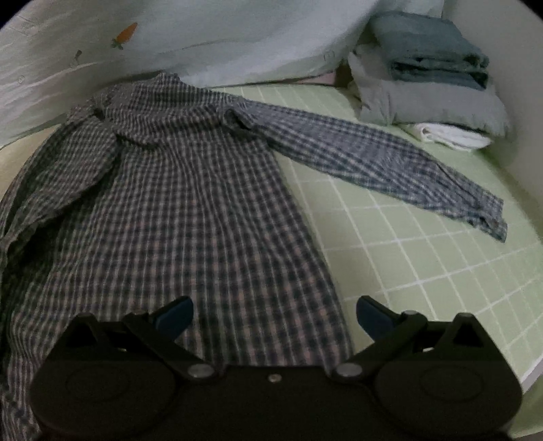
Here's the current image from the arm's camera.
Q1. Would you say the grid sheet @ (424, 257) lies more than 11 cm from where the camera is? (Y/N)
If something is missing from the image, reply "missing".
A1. Y.

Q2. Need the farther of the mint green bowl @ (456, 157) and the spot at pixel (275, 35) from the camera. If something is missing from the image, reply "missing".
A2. missing

